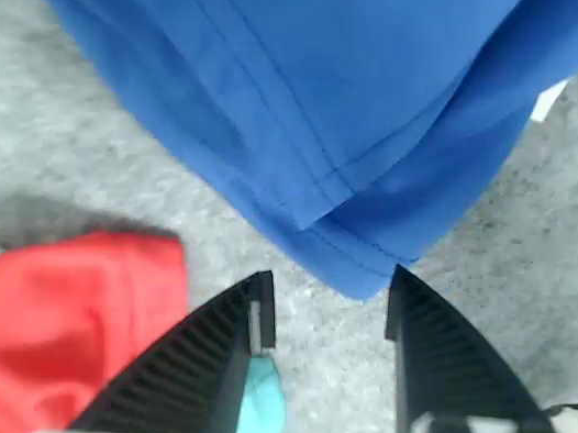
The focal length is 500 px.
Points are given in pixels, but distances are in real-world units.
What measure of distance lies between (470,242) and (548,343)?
0.064 m

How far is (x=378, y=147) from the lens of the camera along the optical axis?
0.460 ft

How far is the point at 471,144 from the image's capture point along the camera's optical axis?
14.6 centimetres

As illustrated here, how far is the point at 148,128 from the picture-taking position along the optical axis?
0.465 ft

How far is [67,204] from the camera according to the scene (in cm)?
15.4

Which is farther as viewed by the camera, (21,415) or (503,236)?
(503,236)

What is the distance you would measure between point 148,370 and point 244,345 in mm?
26

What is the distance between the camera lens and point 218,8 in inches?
4.87

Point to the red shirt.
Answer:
[53,321]

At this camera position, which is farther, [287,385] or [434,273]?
[287,385]

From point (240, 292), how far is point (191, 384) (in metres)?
0.034

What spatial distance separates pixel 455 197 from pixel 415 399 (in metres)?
0.084

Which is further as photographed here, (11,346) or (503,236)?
(503,236)

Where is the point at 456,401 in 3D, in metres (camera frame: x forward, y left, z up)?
(0.083, -0.028, -0.031)

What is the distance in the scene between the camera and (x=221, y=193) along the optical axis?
15.4 cm

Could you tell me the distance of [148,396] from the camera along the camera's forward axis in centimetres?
8.8

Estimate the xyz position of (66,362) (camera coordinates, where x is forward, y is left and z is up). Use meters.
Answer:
(0.151, 0.066, -0.043)

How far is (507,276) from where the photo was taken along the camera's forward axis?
185mm
